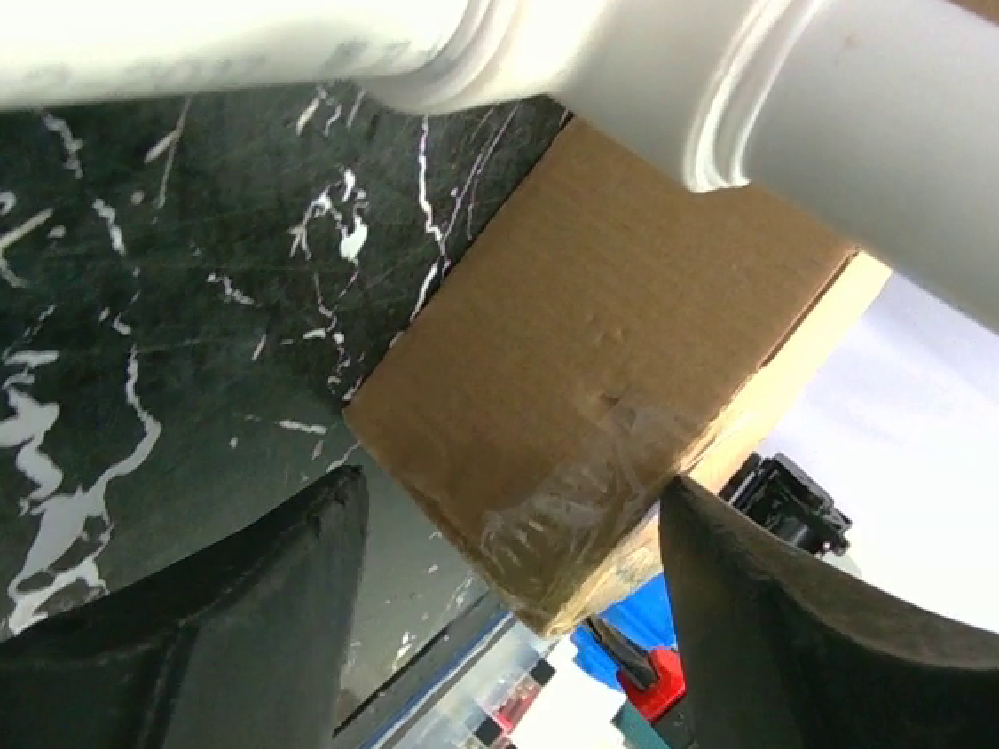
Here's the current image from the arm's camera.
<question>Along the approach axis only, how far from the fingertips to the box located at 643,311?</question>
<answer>roughly 2.1 cm</answer>
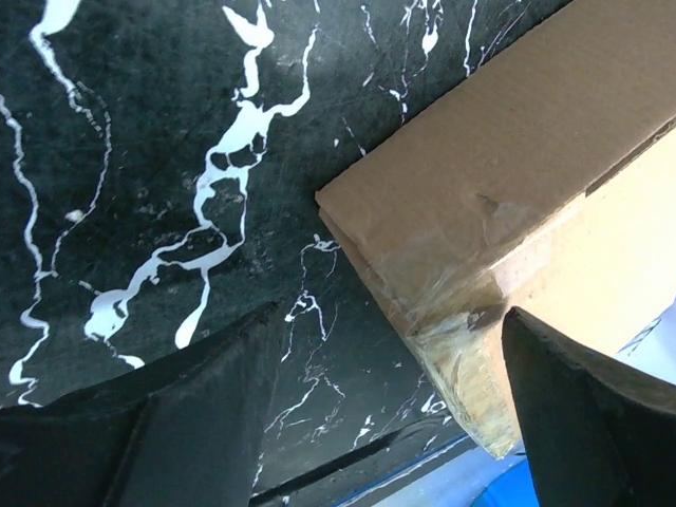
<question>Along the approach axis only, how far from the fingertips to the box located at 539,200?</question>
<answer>roughly 1.2 cm</answer>
